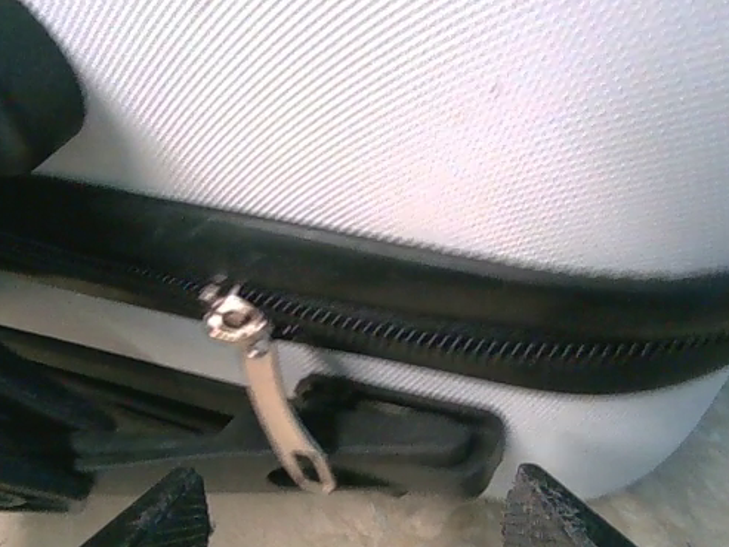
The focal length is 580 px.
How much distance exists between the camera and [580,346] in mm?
103

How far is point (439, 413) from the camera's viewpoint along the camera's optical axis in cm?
12.9

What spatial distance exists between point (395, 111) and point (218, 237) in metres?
0.040

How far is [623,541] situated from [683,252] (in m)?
0.047

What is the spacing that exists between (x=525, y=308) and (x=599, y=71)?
0.040 metres

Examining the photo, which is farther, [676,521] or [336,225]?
[676,521]

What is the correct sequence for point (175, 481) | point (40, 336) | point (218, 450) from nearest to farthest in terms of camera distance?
1. point (175, 481)
2. point (218, 450)
3. point (40, 336)

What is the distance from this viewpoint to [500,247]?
97mm

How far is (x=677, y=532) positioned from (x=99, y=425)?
0.160 m

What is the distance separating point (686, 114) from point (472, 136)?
28 mm

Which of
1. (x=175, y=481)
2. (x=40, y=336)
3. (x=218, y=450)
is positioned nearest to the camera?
(x=175, y=481)

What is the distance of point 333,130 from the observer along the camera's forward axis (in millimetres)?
90

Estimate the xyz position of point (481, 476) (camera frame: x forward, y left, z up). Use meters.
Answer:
(0.125, -0.025, -0.044)

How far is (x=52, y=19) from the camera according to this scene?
8.8 centimetres

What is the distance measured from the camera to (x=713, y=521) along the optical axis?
6.49 inches

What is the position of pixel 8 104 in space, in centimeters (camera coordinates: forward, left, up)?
(8.7, 5.4, 2.6)

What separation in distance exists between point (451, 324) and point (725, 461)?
0.417 feet

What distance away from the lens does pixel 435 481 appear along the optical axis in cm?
12.5

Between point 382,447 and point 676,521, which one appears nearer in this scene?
point 382,447

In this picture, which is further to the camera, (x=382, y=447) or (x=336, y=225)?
(x=382, y=447)

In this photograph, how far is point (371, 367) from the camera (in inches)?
4.83

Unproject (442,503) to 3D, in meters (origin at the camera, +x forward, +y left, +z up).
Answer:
(0.179, -0.024, -0.072)

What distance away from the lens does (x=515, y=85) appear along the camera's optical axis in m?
0.080
